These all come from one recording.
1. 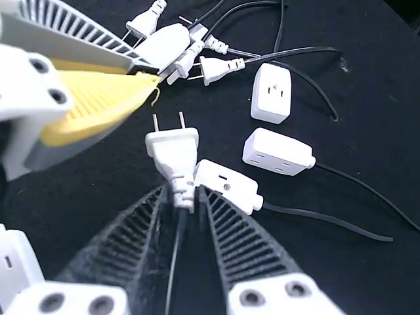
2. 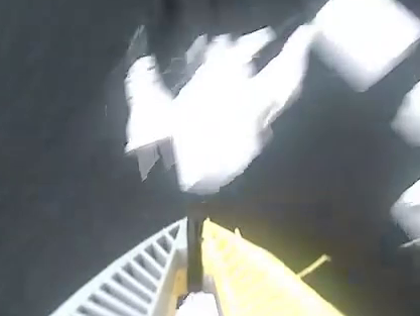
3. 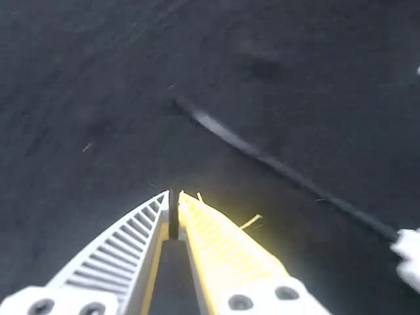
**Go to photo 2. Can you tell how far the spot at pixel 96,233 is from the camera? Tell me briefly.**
Somewhere near 22.1 cm.

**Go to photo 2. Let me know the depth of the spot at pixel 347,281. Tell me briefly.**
I'd estimate 20.7 cm.

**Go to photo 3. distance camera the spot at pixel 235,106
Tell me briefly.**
The depth is 15.1 cm.

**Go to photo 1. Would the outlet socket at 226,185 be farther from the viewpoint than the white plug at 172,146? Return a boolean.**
True

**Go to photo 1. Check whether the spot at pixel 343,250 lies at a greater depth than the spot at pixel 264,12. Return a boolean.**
False

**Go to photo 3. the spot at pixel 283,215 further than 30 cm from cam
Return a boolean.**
False

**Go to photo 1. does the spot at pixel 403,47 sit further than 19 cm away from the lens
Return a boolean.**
True

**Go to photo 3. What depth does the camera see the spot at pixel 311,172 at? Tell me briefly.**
14.0 cm, roughly.

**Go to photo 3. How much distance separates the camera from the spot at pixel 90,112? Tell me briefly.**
The camera is 15.6 cm from the spot at pixel 90,112.

